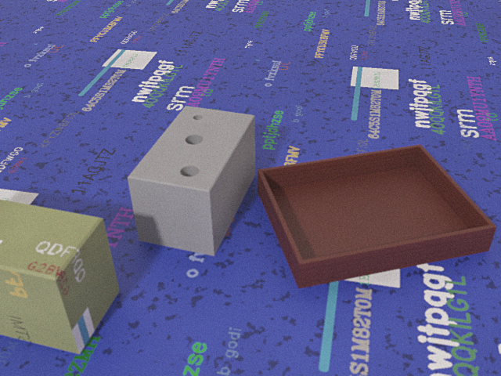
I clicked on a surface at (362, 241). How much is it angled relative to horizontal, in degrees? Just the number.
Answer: 0
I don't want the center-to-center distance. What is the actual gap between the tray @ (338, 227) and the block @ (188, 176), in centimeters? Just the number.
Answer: 0.5
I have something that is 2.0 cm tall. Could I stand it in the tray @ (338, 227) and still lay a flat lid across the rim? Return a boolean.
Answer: false
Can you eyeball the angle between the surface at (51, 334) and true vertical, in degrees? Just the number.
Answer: 0
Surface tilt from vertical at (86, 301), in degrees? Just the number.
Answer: 0
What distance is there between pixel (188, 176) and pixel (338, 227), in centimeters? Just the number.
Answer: 6.9
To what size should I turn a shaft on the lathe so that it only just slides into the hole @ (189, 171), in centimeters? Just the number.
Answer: 0.8
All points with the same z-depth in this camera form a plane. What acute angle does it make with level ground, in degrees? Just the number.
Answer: 53
